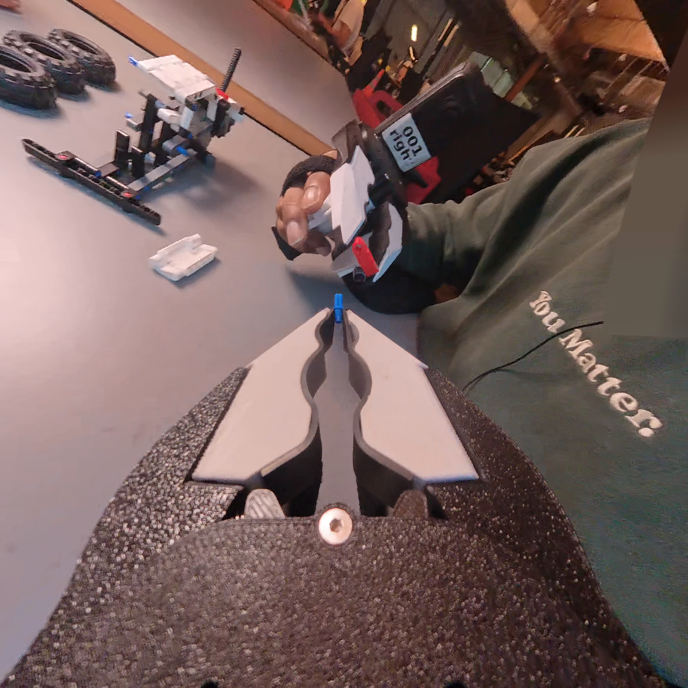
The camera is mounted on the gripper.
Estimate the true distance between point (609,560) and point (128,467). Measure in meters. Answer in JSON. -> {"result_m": 0.29}
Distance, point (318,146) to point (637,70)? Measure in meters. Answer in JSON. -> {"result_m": 6.61}
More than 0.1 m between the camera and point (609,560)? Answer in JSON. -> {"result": true}
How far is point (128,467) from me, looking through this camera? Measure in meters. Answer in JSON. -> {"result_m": 0.15}
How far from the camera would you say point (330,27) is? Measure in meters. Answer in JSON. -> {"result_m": 2.62}
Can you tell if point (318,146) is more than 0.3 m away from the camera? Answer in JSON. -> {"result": true}
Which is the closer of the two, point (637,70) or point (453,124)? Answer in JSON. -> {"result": "point (453,124)"}
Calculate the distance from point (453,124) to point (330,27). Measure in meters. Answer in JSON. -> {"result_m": 3.62}
